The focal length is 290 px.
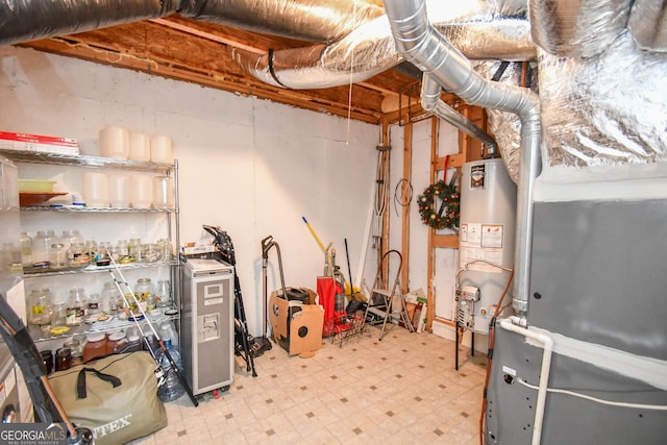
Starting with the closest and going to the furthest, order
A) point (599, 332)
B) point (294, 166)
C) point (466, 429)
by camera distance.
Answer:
1. point (599, 332)
2. point (466, 429)
3. point (294, 166)

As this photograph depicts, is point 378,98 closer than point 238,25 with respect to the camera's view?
No

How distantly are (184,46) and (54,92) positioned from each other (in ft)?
3.56

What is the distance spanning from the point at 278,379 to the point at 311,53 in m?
2.70

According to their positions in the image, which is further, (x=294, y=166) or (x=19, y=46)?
(x=294, y=166)

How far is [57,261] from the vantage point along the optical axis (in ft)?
7.25

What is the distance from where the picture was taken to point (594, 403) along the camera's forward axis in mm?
1294

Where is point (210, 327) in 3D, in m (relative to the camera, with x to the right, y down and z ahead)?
(-0.98, 0.84, 2.34)

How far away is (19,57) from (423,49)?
2.97 metres

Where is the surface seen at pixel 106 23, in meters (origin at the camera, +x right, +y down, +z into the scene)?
(-1.12, -0.99, 1.46)

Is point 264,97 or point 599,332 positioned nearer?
point 599,332

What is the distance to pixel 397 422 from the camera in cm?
210

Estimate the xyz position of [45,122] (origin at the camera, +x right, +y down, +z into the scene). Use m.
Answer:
(-2.28, -0.79, 2.33)

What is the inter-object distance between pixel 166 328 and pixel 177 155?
1673 mm

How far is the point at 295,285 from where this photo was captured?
12.1 feet

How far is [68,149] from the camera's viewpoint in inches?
81.6

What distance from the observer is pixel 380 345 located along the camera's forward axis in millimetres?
3295

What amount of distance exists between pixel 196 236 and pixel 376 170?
2632 millimetres

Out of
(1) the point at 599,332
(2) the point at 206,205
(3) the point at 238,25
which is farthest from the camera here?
(2) the point at 206,205

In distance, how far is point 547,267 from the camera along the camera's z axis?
1436mm

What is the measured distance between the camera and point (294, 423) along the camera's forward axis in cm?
208

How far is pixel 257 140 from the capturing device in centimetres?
334

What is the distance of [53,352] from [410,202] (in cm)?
390
